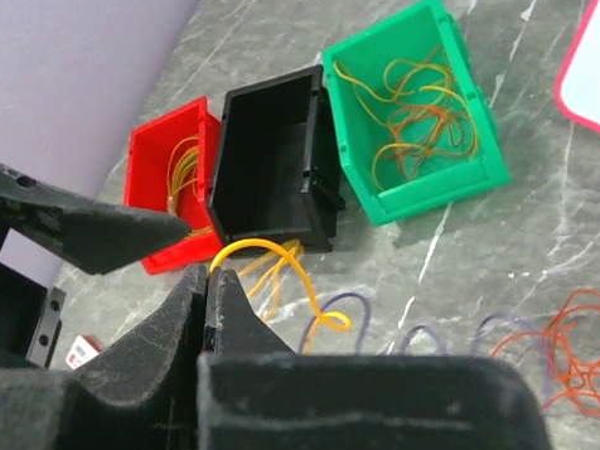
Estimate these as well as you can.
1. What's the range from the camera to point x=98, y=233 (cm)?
25.3 cm.
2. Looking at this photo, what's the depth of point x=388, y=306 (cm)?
50.3 cm.
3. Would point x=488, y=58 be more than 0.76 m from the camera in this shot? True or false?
False.
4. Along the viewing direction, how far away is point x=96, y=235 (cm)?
25.4 cm.
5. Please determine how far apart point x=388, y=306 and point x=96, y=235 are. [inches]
12.3 in.
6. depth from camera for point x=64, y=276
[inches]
29.7 in.
